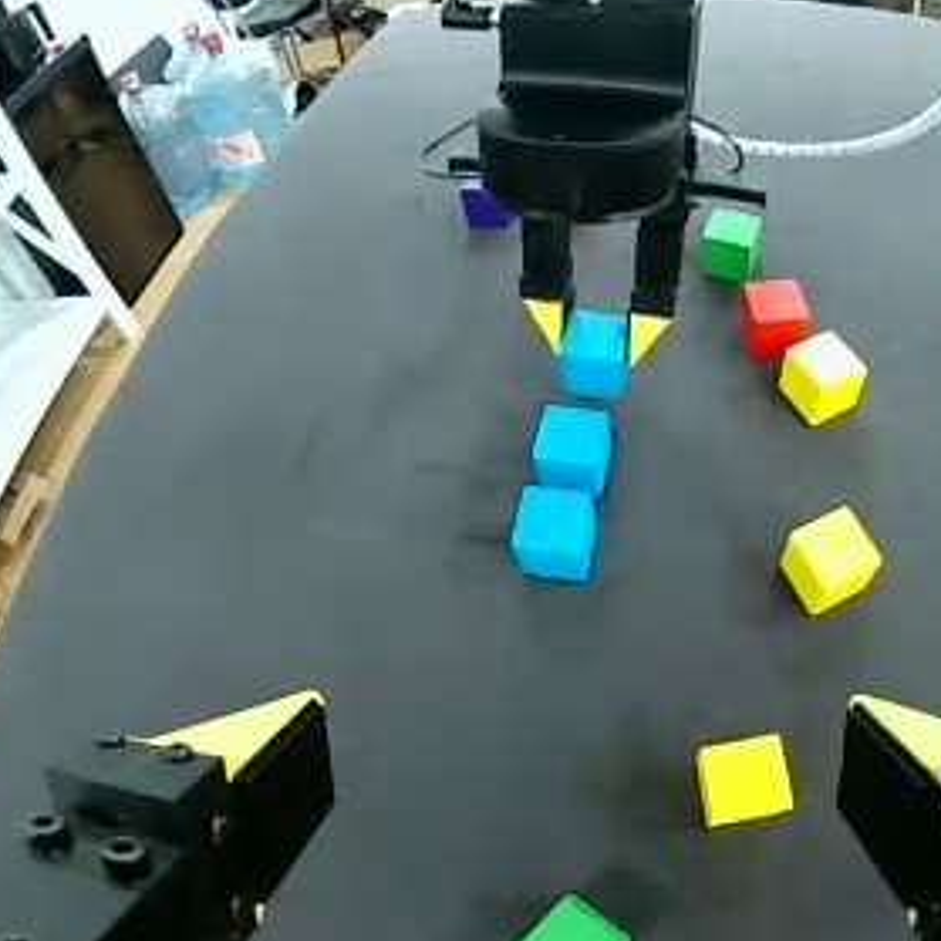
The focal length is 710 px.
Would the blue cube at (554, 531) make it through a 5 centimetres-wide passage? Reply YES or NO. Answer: YES
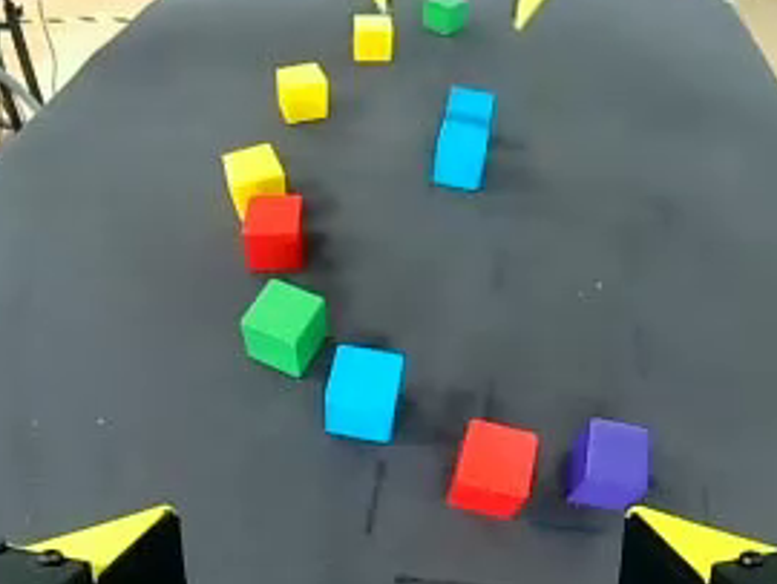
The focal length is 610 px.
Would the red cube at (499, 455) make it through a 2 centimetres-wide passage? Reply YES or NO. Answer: NO
